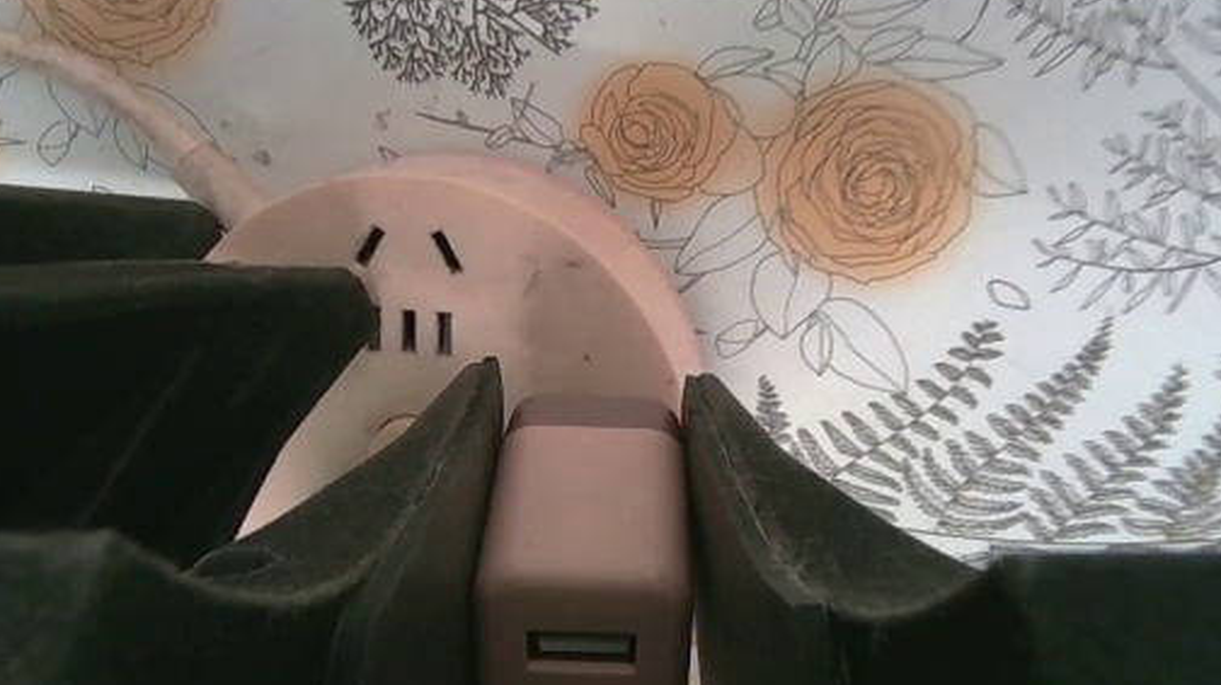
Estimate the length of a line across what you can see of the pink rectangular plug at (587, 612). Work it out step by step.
Physical size ≈ 2.4 cm
Edge pixels: (478, 612), (689, 612)
Size in the image = 689 - 478 = 211 px
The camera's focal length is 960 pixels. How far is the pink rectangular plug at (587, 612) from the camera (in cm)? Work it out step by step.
Distance from the camera = focal length · physical size / size in the image = 960 · 2.4 / 211 = 10.9 cm
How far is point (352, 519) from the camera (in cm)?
8.7
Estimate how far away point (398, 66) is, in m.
0.180
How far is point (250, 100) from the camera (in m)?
0.184
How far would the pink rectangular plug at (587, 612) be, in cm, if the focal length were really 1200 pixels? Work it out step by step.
Distance from the camera = focal length · physical size / size in the image = 1200 · 2.4 / 211 = 13.6 cm
